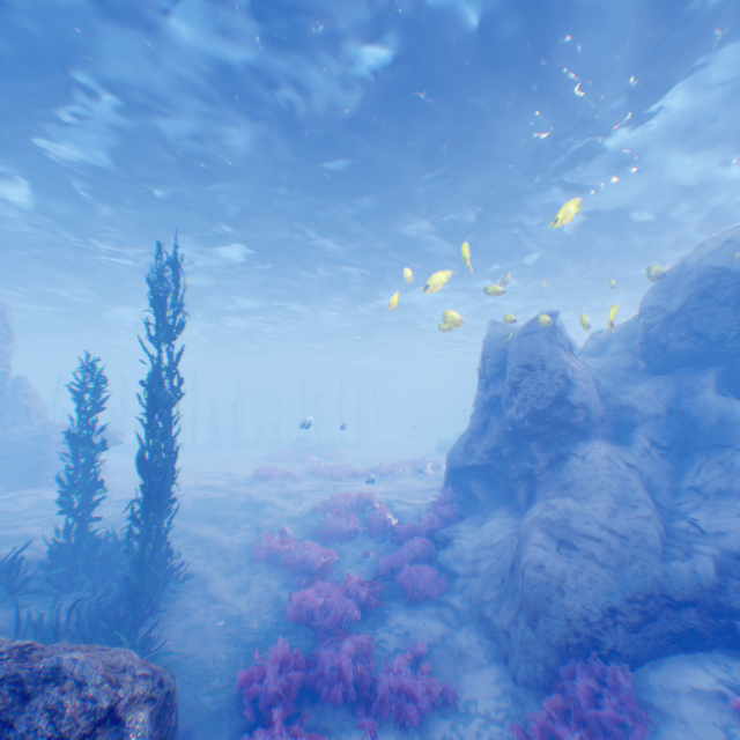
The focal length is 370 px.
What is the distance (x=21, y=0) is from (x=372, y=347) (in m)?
42.6

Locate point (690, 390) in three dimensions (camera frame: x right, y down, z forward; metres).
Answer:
(8.60, 0.54, 9.91)

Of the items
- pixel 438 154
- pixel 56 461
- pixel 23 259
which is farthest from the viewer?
pixel 23 259

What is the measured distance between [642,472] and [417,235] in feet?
47.5

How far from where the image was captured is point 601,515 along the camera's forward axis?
7.96 meters

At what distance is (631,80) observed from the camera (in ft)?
34.1

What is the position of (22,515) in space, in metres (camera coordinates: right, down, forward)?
(-12.35, 5.16, 13.15)

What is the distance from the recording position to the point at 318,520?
1394 centimetres

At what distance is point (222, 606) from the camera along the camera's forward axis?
9.41 metres

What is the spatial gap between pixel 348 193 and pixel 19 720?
645 inches

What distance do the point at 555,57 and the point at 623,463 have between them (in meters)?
10.6

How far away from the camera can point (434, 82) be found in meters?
10.5

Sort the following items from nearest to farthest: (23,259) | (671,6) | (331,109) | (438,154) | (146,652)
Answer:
(146,652) < (671,6) < (331,109) < (438,154) < (23,259)

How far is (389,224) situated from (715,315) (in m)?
13.1

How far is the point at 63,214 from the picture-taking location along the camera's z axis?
17141 mm

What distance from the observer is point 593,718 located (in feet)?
19.8

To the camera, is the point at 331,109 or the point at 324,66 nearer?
the point at 324,66

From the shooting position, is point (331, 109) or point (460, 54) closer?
point (460, 54)

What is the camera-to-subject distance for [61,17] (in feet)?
28.7

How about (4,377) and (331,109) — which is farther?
(4,377)

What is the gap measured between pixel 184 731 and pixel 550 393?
991 cm

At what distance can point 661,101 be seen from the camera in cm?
1109

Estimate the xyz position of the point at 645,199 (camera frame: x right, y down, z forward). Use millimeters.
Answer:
(12007, -7425, 16109)
